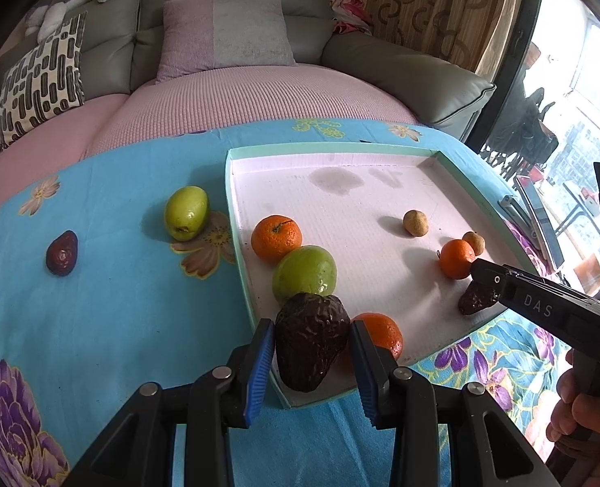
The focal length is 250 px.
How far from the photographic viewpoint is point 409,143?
1.211 ft

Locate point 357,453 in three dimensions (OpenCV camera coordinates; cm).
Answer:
(3.3, 12.5, 10.7)

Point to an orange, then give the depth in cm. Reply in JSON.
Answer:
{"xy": [380, 333], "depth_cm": 12.7}

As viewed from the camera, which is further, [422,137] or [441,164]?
[422,137]

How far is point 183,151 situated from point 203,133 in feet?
0.18

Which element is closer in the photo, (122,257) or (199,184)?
(122,257)

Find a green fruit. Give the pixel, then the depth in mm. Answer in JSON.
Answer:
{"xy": [305, 274], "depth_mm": 144}

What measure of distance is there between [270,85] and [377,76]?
359 mm

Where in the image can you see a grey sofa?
[308, 33]

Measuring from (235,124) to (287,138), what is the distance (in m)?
0.11

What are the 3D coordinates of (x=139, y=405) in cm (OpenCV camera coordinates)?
(-5.2, 5.0, 5.5)

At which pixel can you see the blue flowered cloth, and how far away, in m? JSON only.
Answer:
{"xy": [101, 319], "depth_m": 0.137}

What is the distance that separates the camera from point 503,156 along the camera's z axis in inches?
38.47

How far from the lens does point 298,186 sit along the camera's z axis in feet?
0.81

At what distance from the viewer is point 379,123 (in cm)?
40.1

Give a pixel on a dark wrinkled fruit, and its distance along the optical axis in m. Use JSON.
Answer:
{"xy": [311, 339], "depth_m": 0.109}

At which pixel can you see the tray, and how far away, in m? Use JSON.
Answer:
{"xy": [413, 176], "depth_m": 0.298}

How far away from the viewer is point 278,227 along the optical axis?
0.562 feet

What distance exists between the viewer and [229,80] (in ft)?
1.52

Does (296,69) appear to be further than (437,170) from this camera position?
Yes

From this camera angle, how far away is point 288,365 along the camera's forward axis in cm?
10.9

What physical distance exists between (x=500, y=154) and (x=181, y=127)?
4.811 ft

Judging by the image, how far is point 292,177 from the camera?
25.7cm
